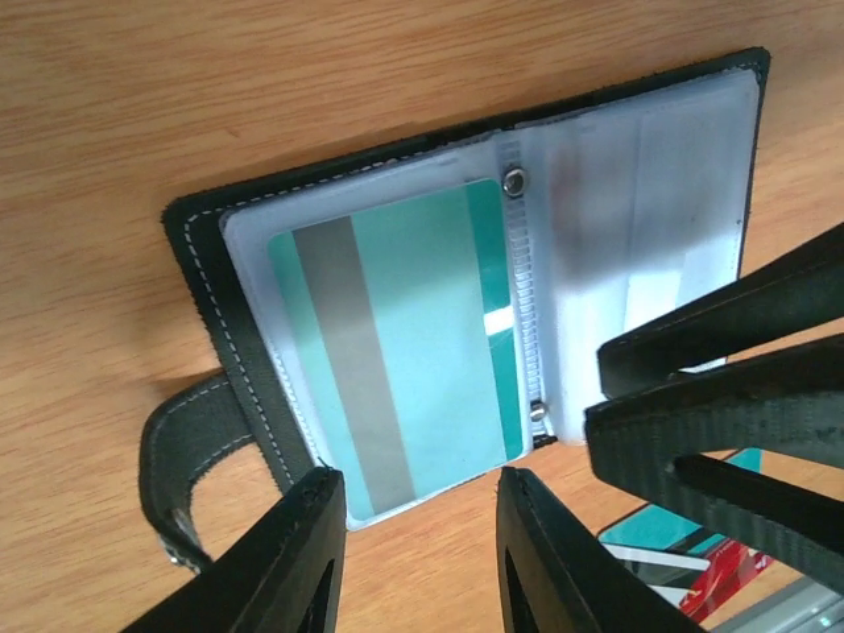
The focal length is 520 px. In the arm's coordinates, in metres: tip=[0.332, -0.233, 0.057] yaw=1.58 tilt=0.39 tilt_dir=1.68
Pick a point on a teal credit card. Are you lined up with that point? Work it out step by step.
Teal credit card: at (393, 289)
Spot straight below the gripper: (363, 390)
Error right in the image ≈ 0.008 m
Error up in the image ≈ 0.026 m
Image right, in the arm's axes = (cos(yaw), sin(yaw)) = (cos(1.58), sin(1.58)) = (-0.009, 1.000)
Image up, in the arm's axes = (-sin(yaw), cos(yaw)) = (-1.000, -0.009)
Move = error right × image right + error up × image up = 0.008 × (-0.009, 1.000) + 0.026 × (-1.000, -0.009) = (-0.026, 0.008) m
New position = tip + move = (0.332, -0.233) + (-0.026, 0.008) = (0.306, -0.225) m
Length of the move = √((-0.026)² + 0.008²) = 0.027 m
Lined up (within 0.02 m)? 0.027 ≥ 0.02, so no
